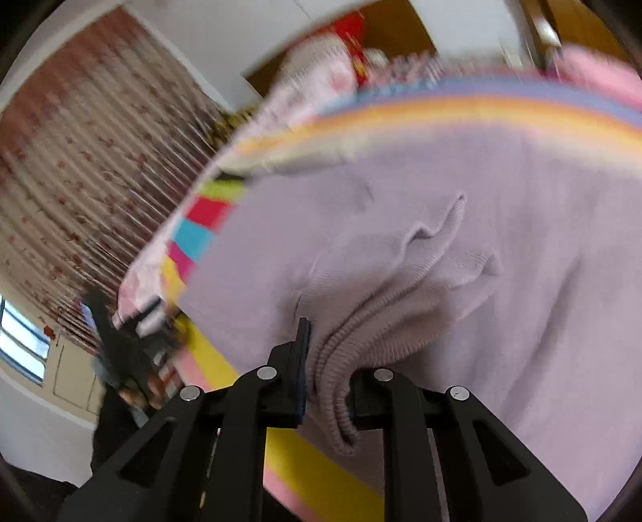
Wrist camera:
Less than 0.8 metres from the camera: is that where the spot at pixel (190,75) is?
no

Is the spot at pixel (162,205) nearer to the point the photo was taken from than the spot at pixel (512,335)?
no

i need the depth for the spot at pixel (224,174)
Answer in a sentence.
The spot at pixel (224,174) has a depth from the camera of 0.549 metres.

What's the spatial distance between the spot at pixel (303,102) and the spot at pixel (190,75)? Answer in a sentence.
Taking depth into account, the spot at pixel (303,102) and the spot at pixel (190,75) are 1.632 metres apart.

How much is the distance from the spot at pixel (224,174) to the spot at pixel (409,398)? Answer in a sentence.
A string stretched from the spot at pixel (224,174) to the spot at pixel (409,398) would measure 0.614 metres.

Is the spot at pixel (409,398) more distant from the camera than 0.04 metres?
yes

Could you figure out which of the spot at pixel (303,102) and the spot at pixel (293,164) is farther away? Answer in a sentence.
Of the pair the spot at pixel (303,102) and the spot at pixel (293,164), the one farther out is the spot at pixel (303,102).

